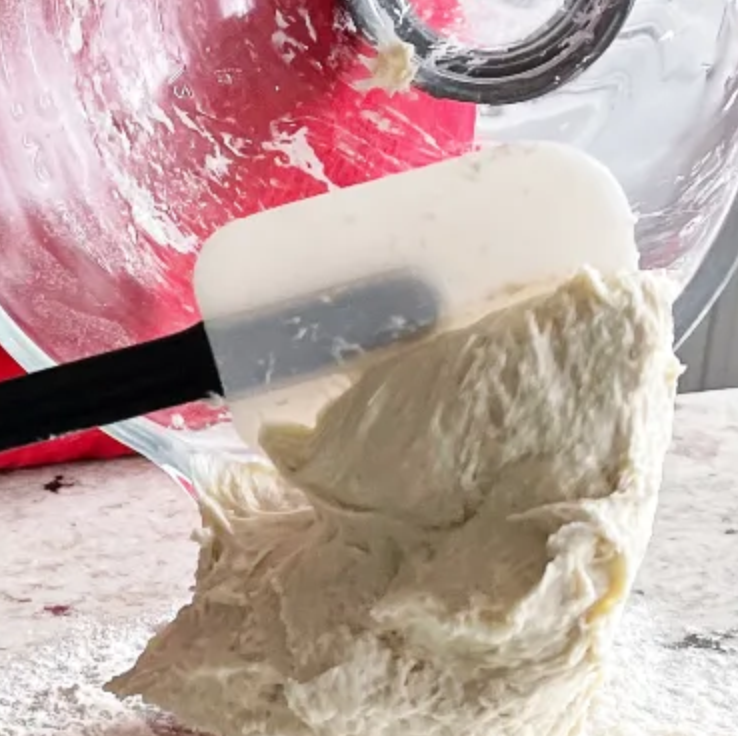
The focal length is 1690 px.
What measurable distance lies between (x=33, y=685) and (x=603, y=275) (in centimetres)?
33

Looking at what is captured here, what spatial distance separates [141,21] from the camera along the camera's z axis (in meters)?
0.76

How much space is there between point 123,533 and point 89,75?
0.88 ft

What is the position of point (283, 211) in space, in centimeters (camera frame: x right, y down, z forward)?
(-3, -6, 63)

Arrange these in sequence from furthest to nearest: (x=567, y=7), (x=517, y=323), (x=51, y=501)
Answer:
(x=51, y=501)
(x=567, y=7)
(x=517, y=323)

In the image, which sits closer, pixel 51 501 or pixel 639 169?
pixel 639 169

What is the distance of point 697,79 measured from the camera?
710 mm

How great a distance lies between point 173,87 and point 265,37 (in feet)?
0.15

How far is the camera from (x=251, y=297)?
0.62 m

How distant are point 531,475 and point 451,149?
18 cm

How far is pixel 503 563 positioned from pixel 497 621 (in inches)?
0.9

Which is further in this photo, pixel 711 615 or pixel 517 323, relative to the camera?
pixel 711 615

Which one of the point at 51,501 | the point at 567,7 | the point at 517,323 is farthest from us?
the point at 51,501

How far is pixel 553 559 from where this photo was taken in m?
0.60

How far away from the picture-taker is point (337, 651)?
0.65 metres

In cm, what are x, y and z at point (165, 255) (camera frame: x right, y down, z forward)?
(-9, -5, 74)

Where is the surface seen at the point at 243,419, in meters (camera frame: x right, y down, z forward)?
(-0.05, 0.02, 0.65)

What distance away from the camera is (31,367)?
69cm

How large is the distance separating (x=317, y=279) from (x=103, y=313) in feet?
0.47

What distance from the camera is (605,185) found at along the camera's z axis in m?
0.62

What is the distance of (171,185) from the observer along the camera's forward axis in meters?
0.75

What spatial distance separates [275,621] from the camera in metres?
0.67

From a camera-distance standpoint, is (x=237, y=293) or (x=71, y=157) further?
(x=71, y=157)
